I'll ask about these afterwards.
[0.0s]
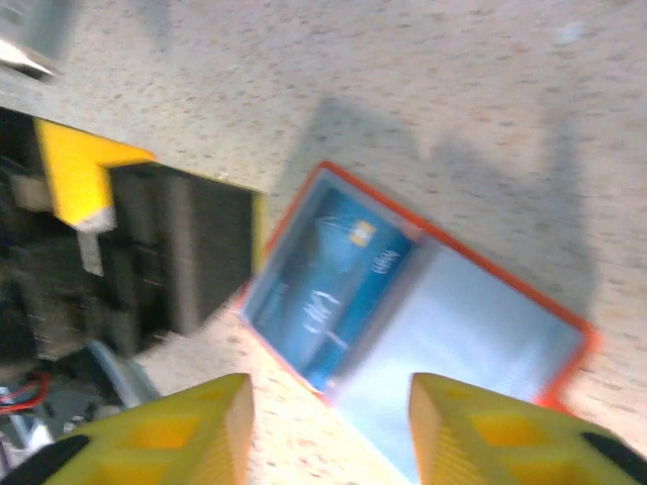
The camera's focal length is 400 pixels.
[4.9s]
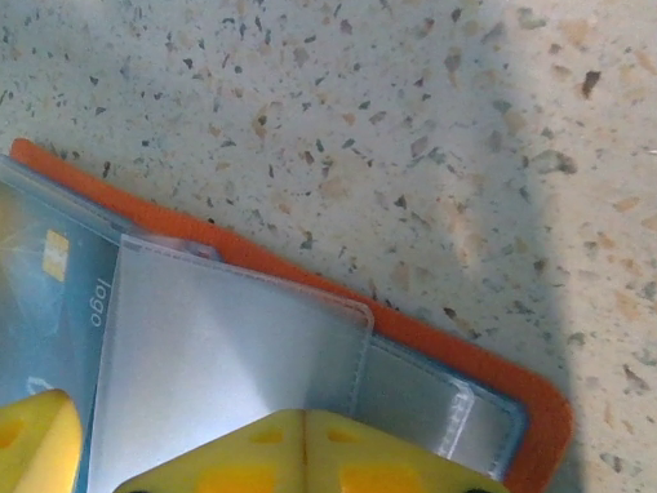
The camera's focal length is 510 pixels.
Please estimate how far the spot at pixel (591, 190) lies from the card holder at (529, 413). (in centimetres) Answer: 3.6
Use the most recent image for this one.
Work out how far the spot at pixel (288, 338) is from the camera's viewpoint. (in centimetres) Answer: 9.6
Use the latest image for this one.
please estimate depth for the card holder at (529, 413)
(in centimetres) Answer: 8.3
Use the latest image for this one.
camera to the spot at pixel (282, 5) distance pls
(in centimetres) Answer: 9.5
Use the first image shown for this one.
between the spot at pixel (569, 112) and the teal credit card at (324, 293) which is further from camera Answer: teal credit card at (324, 293)
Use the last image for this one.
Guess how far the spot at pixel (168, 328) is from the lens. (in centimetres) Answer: 10.5
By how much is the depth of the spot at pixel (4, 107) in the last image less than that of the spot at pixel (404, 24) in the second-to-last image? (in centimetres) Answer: 5.5
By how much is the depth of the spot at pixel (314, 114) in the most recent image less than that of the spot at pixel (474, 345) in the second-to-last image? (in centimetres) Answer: 6.4
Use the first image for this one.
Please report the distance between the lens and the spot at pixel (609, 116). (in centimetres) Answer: 15.2
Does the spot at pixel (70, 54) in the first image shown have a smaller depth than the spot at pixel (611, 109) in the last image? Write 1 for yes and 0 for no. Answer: 0
